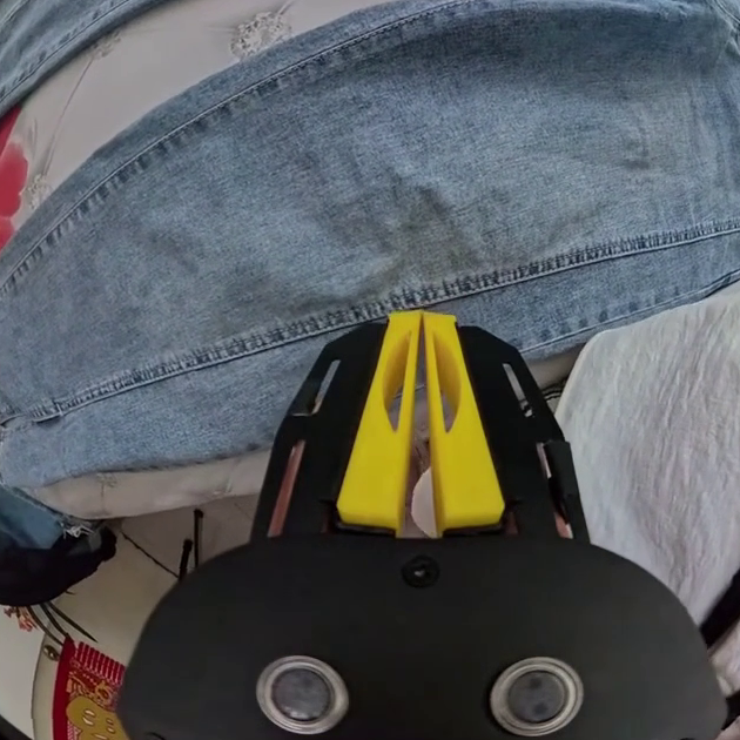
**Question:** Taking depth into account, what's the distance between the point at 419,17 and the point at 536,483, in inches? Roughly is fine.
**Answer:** approximately 9 inches

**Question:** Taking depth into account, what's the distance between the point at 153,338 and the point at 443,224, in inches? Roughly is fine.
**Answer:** approximately 9 inches

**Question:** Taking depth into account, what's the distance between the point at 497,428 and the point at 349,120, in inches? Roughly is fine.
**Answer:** approximately 7 inches

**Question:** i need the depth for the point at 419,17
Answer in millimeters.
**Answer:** approximately 119 millimeters

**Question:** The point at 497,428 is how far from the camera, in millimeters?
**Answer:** approximately 78 millimeters

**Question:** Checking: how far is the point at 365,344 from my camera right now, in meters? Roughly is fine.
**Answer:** approximately 0.10 meters

